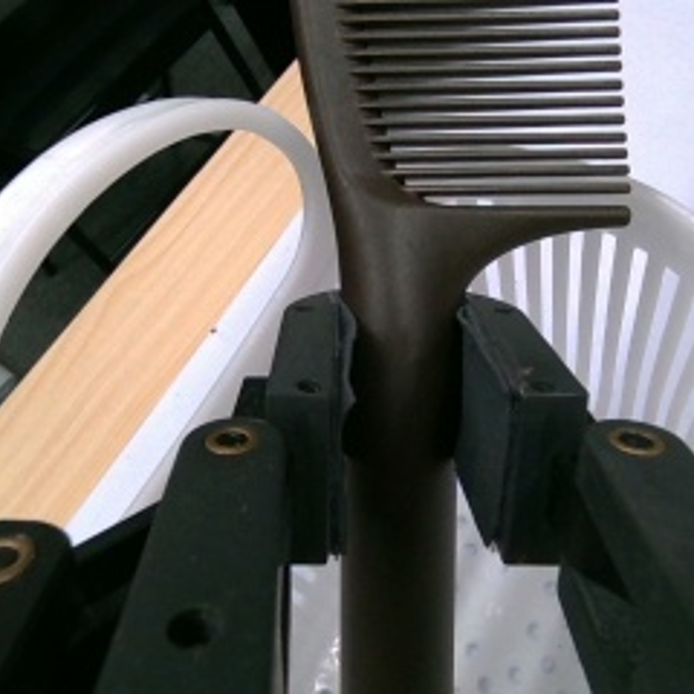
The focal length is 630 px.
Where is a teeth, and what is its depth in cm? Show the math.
Pixel: (490, 88)
Opposite edges: (360, 102), (620, 102)
Apparent size = 620 - 360 = 260 px
True size ≈ 4.2 cm
Depth = focal length × true size / apparent size = 630 × 4.2 / 260 = 10.2 cm
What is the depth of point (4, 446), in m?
0.28
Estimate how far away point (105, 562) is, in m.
0.07
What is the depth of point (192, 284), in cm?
28.6
